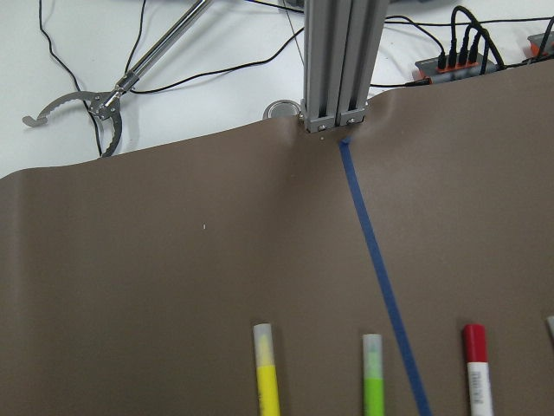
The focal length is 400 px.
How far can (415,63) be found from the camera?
59.4cm

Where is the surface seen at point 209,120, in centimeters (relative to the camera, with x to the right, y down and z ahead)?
(-10.0, -12.9, 59.4)

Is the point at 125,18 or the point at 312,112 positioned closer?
the point at 312,112

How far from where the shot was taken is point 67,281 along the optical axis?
0.401 m

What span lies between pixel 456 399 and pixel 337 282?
0.138 m

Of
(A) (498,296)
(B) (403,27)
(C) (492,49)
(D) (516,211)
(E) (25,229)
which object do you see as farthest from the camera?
(B) (403,27)

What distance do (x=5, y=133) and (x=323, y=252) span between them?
530 mm

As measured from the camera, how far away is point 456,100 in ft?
1.489

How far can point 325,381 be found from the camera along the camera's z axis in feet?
1.144

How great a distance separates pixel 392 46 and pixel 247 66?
23.1cm

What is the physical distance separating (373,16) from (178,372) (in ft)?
1.138

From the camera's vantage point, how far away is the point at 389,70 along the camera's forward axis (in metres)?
0.609

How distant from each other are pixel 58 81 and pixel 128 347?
479 millimetres

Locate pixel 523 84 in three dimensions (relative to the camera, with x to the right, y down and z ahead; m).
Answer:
(0.282, -0.140, 0.456)

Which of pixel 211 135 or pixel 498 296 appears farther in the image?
pixel 211 135

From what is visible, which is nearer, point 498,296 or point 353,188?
point 498,296

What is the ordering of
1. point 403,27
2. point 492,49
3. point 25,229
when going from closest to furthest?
1. point 25,229
2. point 492,49
3. point 403,27

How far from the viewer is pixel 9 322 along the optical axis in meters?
0.388

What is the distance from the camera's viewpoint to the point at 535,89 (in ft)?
1.485

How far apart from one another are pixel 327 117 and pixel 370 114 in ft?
0.183

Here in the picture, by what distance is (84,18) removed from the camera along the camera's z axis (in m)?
0.697

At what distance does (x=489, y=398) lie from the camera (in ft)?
1.063

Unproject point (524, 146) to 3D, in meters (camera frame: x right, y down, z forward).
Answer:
(0.264, -0.064, 0.425)
